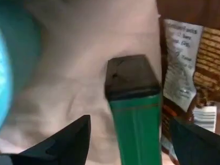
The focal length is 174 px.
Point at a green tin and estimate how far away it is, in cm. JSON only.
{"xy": [134, 122], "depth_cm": 9.6}
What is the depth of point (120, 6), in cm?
12.6
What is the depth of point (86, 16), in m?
0.127
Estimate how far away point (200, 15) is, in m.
0.096
